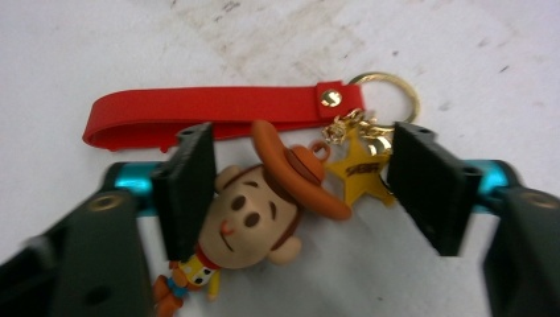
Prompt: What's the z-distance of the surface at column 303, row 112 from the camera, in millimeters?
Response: 111 millimeters.

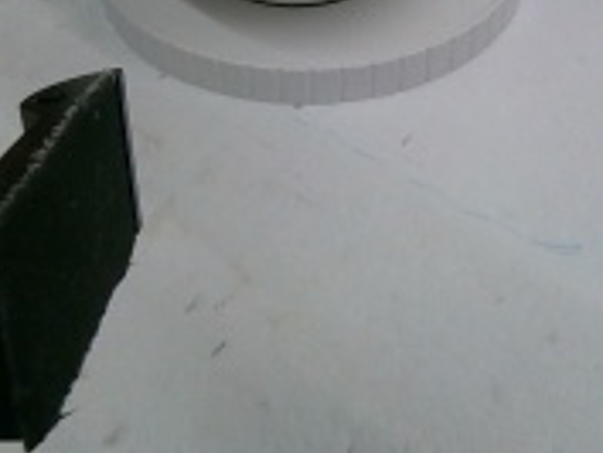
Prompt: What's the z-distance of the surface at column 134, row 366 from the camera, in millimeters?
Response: 191 millimeters.

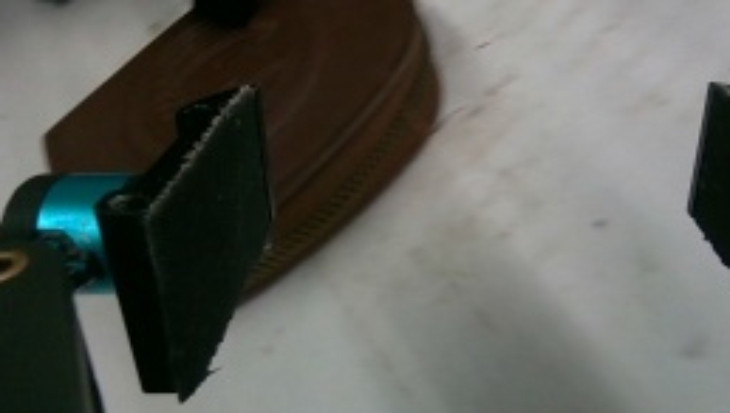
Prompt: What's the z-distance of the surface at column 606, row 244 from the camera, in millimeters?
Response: 131 millimeters.

